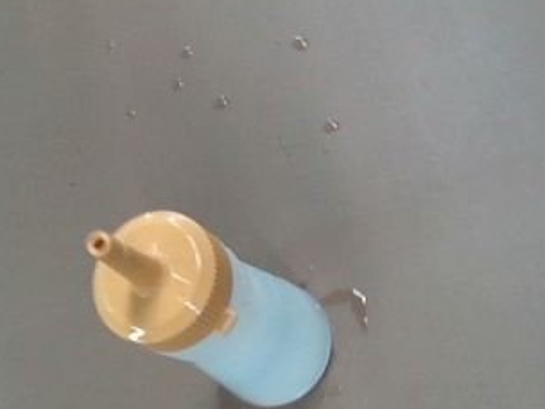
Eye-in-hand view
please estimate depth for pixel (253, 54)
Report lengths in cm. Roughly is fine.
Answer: Roughly 48 cm from the viewpoint.
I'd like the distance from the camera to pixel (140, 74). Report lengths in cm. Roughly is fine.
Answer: 51 cm.
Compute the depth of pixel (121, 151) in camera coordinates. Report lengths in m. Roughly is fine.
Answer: Maybe 0.49 m.
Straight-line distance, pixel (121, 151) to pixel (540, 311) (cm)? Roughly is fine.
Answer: About 29 cm.
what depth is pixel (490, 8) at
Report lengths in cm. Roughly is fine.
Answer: Depth: 44 cm.
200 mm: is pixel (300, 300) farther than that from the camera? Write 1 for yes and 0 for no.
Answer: 1
